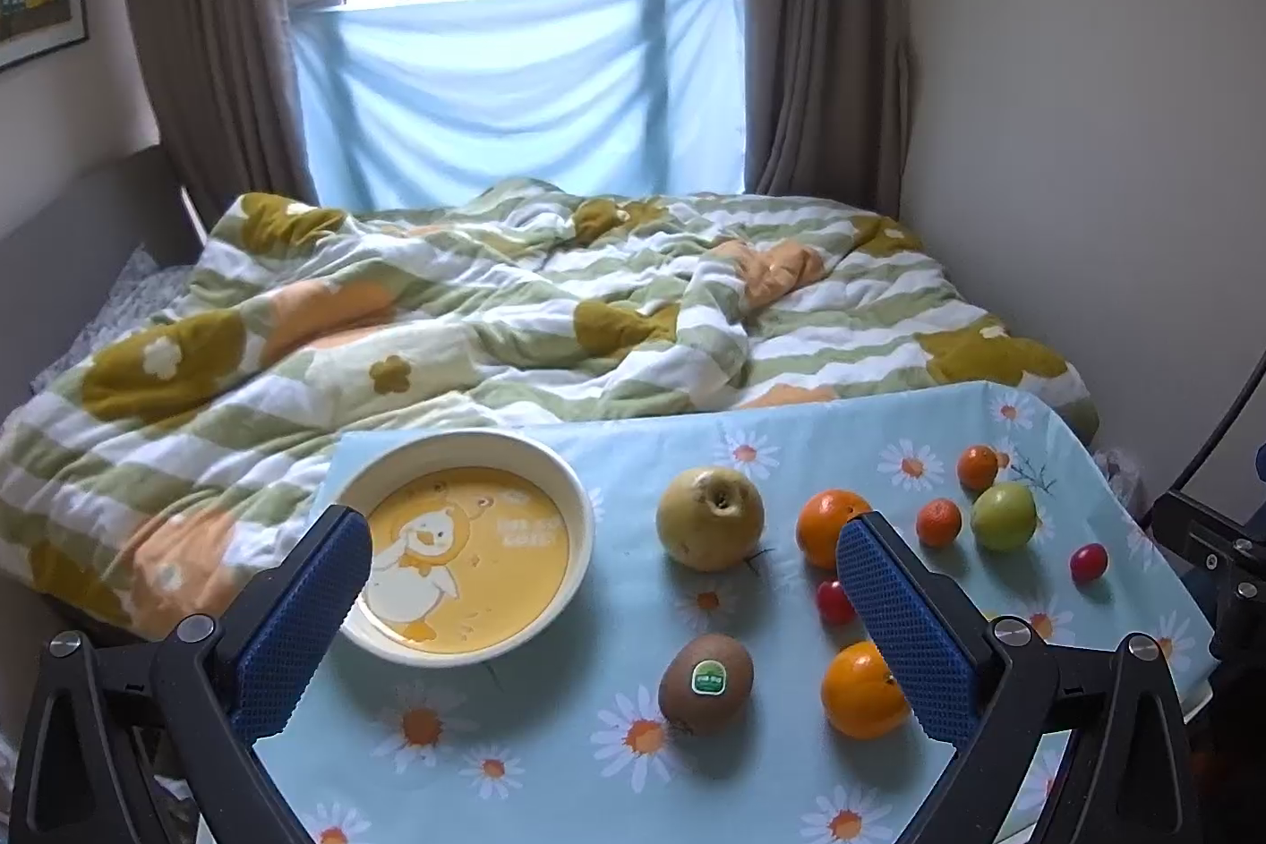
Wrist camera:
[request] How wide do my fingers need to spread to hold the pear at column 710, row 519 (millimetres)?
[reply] 71
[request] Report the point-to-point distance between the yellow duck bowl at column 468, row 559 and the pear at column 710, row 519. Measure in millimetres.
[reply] 168
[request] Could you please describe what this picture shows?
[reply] A two-fingered gripper with blue pads reaches over a light blue, daisy-patterned tablecloth holding a bowl and assorted fruit, with a bed and a covered window behind it.
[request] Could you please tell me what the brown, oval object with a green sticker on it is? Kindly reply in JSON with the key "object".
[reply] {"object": "kiwi"}
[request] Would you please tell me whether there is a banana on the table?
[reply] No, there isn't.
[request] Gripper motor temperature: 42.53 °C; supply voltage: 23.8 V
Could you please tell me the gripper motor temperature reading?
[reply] 42.53 °C
